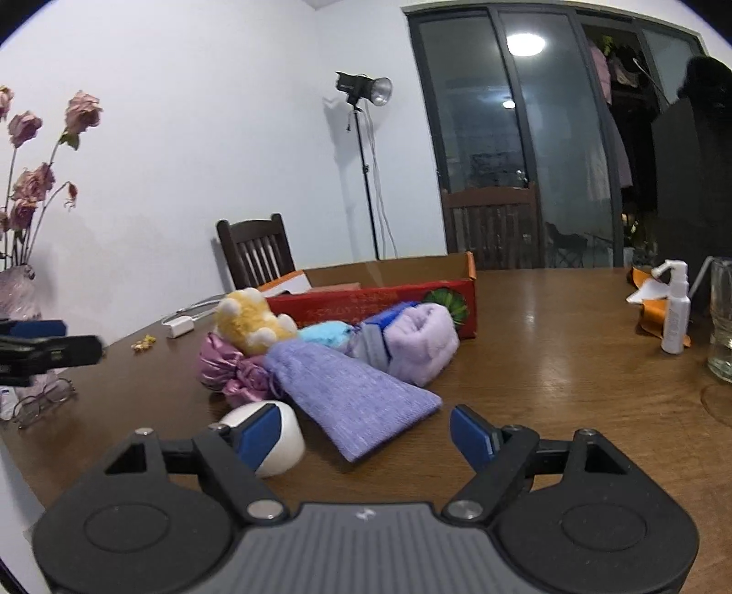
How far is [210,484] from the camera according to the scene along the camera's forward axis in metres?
0.07

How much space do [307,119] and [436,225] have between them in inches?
38.93

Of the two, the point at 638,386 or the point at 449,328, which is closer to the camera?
the point at 638,386

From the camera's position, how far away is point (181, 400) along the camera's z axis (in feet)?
1.11

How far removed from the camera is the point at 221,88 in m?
0.96

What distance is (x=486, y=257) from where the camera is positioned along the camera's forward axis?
1.37 m

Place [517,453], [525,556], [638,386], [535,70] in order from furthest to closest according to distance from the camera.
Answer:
[535,70]
[638,386]
[517,453]
[525,556]

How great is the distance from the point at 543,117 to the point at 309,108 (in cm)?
142.7

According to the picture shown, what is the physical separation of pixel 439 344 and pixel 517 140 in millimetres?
2047

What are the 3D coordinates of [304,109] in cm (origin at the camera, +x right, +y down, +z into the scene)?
(-34.8, -122.4, 157.4)

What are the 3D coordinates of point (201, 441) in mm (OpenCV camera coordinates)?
(-45, 30, 80)

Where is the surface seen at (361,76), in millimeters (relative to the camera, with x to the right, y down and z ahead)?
(-36, -1401, 1490)

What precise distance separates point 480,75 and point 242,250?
1.84m

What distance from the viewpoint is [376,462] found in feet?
0.71

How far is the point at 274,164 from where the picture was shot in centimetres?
134.2

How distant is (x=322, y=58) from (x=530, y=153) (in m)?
1.49

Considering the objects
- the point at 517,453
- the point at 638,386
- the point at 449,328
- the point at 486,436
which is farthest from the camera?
the point at 449,328

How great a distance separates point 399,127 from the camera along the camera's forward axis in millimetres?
1804

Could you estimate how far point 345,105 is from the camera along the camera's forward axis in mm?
1804

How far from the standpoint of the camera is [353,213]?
206.2 cm

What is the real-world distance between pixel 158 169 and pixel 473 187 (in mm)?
1773

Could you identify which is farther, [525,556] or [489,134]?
[489,134]

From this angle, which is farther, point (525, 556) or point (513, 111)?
point (513, 111)
